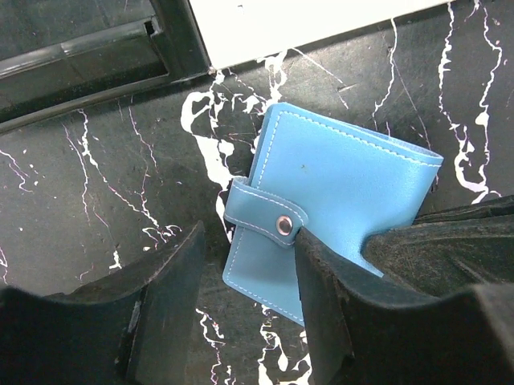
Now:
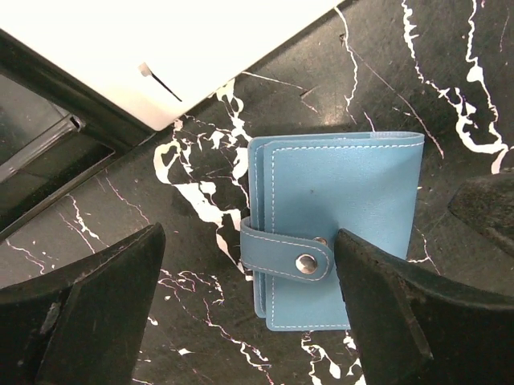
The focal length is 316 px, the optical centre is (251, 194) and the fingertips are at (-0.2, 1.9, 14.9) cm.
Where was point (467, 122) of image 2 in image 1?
[465, 158]
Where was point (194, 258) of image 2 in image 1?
[188, 214]
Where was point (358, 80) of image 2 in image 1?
[390, 92]
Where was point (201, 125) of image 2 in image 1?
[240, 85]
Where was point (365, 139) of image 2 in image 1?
[380, 140]
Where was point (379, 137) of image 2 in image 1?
[395, 143]
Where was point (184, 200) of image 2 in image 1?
[198, 154]
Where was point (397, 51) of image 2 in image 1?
[429, 78]
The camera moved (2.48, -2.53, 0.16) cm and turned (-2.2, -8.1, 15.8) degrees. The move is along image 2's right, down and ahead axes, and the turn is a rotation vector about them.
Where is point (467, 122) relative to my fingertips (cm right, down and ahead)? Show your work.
In image 1: (465, 158)
Lens distortion: small
Without the rotation = (465, 158) rotated by (2.2, 8.1, -15.8) degrees = (517, 70)
Parallax in y = 70 − 122 = -52 px
Pixels from centre = 70 − 194 = -124 px
Depth = (focal length × move down − pixels from centre × move ahead) ÷ parallax = (316 × (-2.53) − (-124) × 0.16) ÷ (-52) = (-799.48 − (-19.84)) ÷ (-52) = -779.64 ÷ (-52) = 15.0 cm
Right of the camera ≈ 10.4 cm
Down from the camera ≈ -3.5 cm
Offset = (right, down, depth) − fingertips = (10.4, -3.5, 15.0) − (-0.2, 1.9, 14.9) = (10.6, -5.4, 0.1) cm
Would closing now pinch that exact spot? no
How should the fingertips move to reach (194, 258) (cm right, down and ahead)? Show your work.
In image 1: (188, 214)
Lens distortion: small
Without the rotation = (188, 214) rotated by (2.2, 8.1, -15.8) degrees = (239, 212)
Parallax in y = 212 − 258 = -46 px
Pixels from centre = 212 − 194 = 18 px
Depth = (focal length × move down − pixels from centre × move ahead) ÷ parallax = (316 × (-2.53) − 18 × 0.16) ÷ (-46) = (-799.48 − 2.88) ÷ (-46) = -802.36 ÷ (-46) = 17.4 cm
Right of the camera = (x − centre x) × depth ÷ focal length = (194 − 251) × 17.4 ÷ 316 = -3.1 cm
Down from the camera = (y − centre y) × depth ÷ focal length = (258 − 194) × 17.4 ÷ 316 = 3.5 cm
Offset = (right, down, depth) − fingertips = (-3.1, 3.5, 17.4) − (-0.2, 1.9, 14.9) = (-2.9, 1.6, 2.5) cm
Would closing now pinch that exact spot? no
